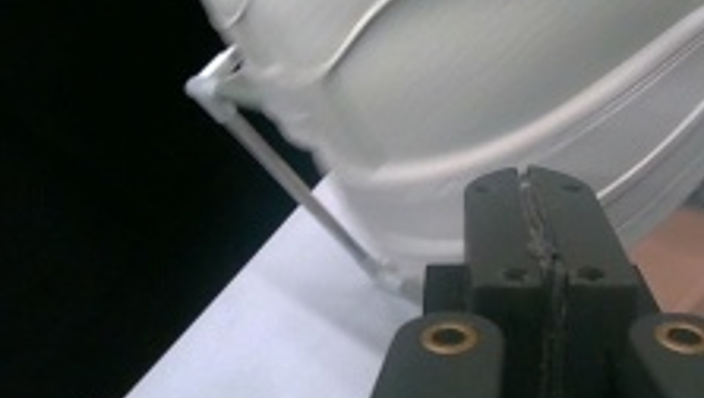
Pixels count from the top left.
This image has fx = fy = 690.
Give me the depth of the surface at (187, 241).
about 4.5 ft

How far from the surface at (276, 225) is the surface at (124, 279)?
about 1.0 ft

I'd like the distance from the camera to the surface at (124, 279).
about 4.4 ft

